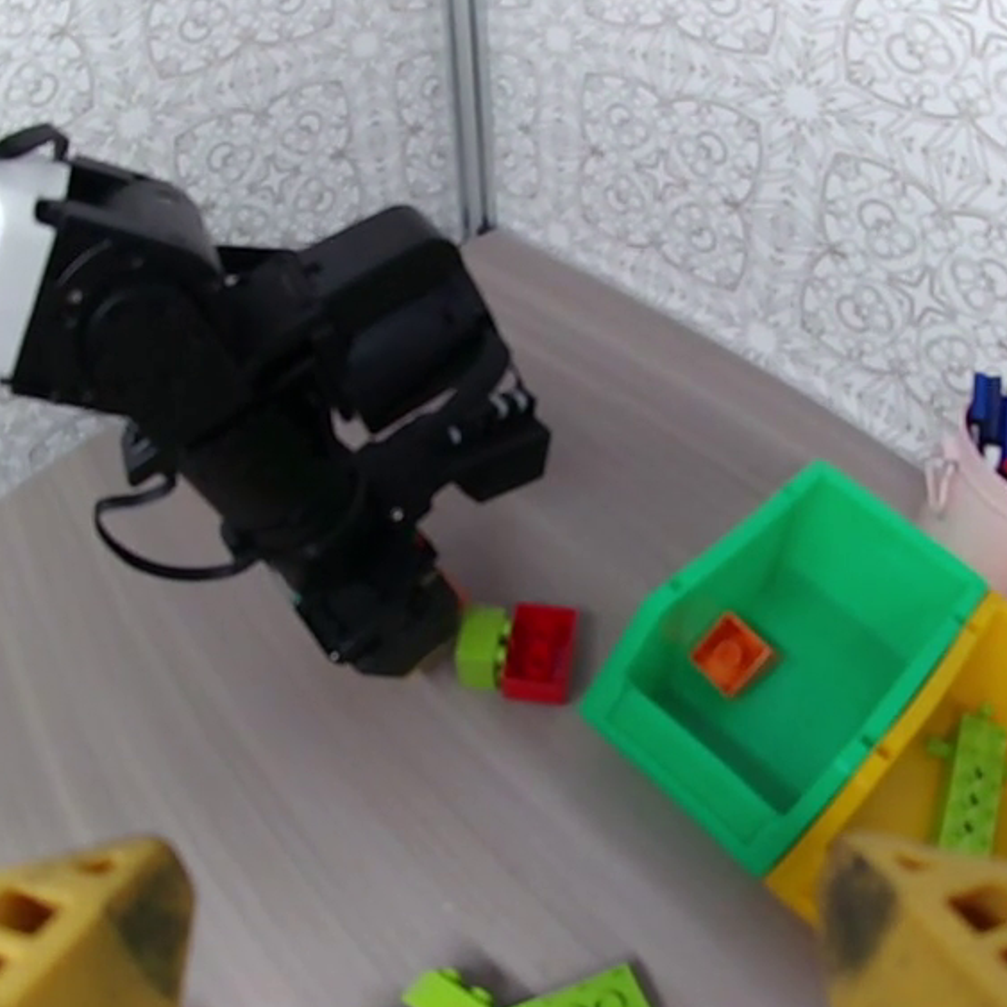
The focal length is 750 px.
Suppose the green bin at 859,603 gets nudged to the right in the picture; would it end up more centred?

No.

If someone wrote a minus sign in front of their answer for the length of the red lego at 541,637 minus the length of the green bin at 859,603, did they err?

No.

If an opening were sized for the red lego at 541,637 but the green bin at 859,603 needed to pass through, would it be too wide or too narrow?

Too narrow.

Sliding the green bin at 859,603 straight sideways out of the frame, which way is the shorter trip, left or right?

Right.

